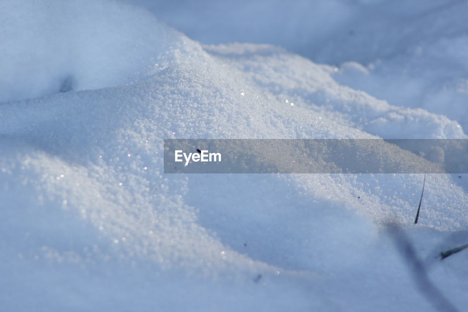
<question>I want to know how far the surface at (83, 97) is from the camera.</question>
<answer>17.0 in</answer>
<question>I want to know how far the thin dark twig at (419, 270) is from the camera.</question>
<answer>14.6 in</answer>
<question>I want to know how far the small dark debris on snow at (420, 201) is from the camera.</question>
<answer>16.5 in</answer>
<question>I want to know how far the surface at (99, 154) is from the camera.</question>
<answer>15.4 in</answer>
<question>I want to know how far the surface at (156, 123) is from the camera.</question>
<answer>16.4 in</answer>
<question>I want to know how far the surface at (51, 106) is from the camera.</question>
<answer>16.7 in</answer>
